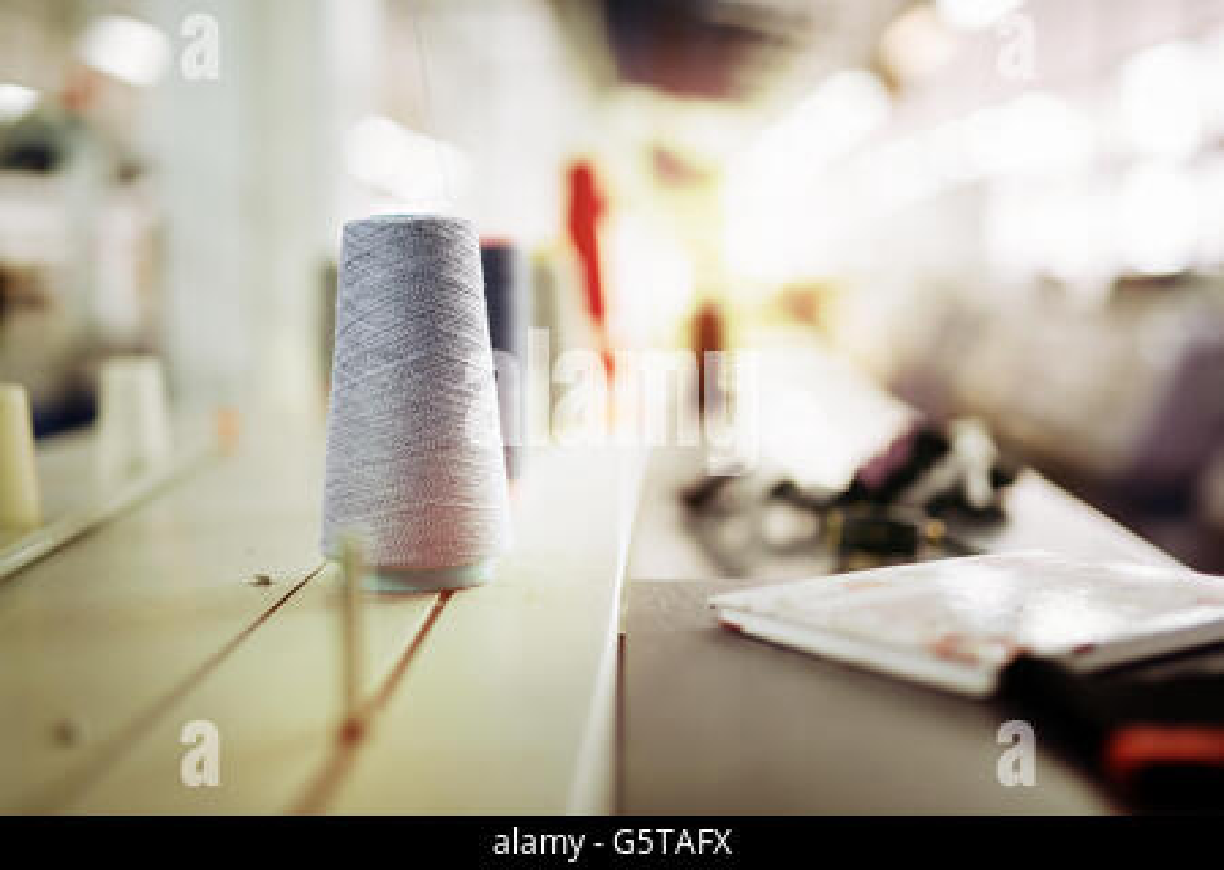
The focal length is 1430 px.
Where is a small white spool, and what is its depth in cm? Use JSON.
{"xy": [414, 409], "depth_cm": 64.6}
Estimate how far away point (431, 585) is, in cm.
67.1
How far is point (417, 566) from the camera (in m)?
0.660
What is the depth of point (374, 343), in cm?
64.8
